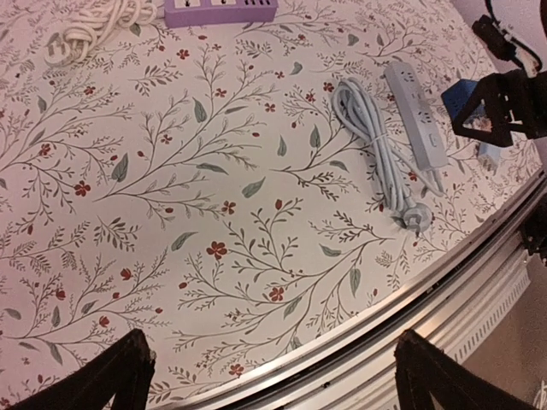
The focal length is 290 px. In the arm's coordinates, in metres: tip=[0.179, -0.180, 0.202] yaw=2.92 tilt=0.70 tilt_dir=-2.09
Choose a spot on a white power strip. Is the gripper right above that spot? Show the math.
White power strip: pixel (428, 147)
Where the gripper would land: (224, 297)
Error right in the image ≈ 0.263 m
Error up in the image ≈ 0.184 m
Image right, in the arm's axes = (cos(yaw), sin(yaw)) = (cos(2.92), sin(2.92)) = (-0.976, 0.220)
Image up, in the arm's axes = (-sin(yaw), cos(yaw)) = (-0.220, -0.976)
Move = error right × image right + error up × image up = 0.263 × (-0.976, 0.220) + 0.184 × (-0.220, -0.976) = (-0.297, -0.122) m
Goal = tip + move = (0.179, -0.180) + (-0.297, -0.122) = (-0.118, -0.302) m
Length of the move = √((-0.297)² + (-0.122)²) = 0.321 m
Lined up (within 0.02 m)? 0.321 ≥ 0.02, so no
